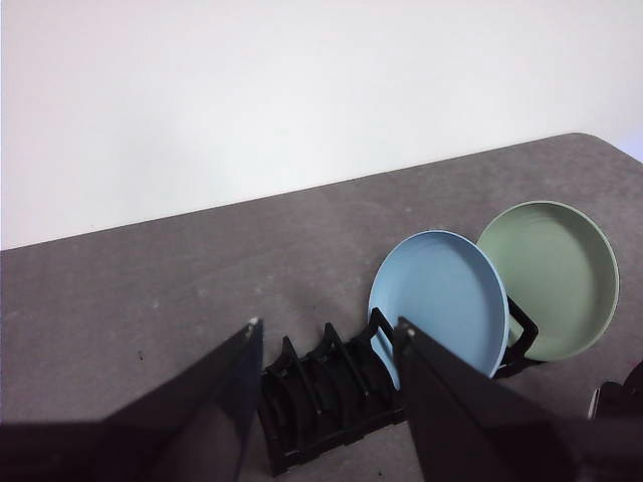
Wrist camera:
- Let me check the distance from the spot at pixel (x=293, y=265) to the spot at pixel (x=206, y=143). I need it in cm.
= 25.2
- Let me check the distance from the spot at pixel (x=611, y=70) to the spot at pixel (x=187, y=198). I need it in cm.
= 96.2
- Let me check the distance from the spot at pixel (x=81, y=356) to the spot at pixel (x=68, y=202). I need it in cm.
= 26.9
- Does the spot at pixel (x=541, y=249) lie farther from the camera than the spot at pixel (x=206, y=143)? True or false?
= false
- Report the depth value at the spot at pixel (x=293, y=265). I need it in cm.
= 73.5
- Quick one: the spot at pixel (x=81, y=356) nearer the lens than the spot at pixel (x=187, y=198)? True or false?
= true
